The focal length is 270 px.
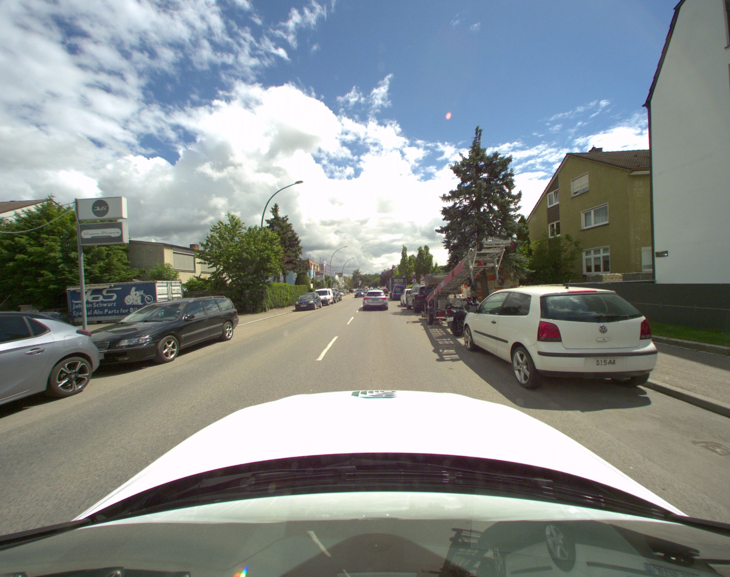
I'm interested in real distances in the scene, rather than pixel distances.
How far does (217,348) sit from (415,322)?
7670 mm

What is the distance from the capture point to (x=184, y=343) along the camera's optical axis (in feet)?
22.4

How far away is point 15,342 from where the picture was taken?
377cm

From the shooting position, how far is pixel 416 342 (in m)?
7.72

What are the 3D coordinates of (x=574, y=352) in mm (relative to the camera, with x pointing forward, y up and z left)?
(3558, -838, -2660)

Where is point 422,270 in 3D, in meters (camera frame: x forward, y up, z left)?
(51.95, 3.09, -9.89)

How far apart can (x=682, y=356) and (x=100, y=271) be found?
29861 mm

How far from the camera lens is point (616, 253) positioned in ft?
57.4

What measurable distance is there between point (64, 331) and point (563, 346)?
7607 mm

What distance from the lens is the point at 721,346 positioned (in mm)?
4915

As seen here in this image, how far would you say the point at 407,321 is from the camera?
12.6 metres

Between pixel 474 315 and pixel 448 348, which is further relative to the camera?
pixel 448 348

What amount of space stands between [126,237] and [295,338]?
24.1ft

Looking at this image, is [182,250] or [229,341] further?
[182,250]

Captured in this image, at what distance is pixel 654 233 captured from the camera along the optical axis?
10.7 metres

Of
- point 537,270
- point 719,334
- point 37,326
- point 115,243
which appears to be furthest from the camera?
point 537,270

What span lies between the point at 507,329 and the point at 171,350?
730 centimetres

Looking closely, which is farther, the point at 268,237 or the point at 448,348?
the point at 268,237

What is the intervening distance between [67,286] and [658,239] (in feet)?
109

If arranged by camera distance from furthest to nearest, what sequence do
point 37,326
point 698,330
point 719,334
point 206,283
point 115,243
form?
1. point 206,283
2. point 115,243
3. point 698,330
4. point 719,334
5. point 37,326

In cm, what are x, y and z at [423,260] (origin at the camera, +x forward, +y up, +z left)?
(5310, 500, -1040)

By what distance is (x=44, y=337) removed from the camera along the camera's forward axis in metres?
4.08

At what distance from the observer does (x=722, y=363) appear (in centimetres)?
435
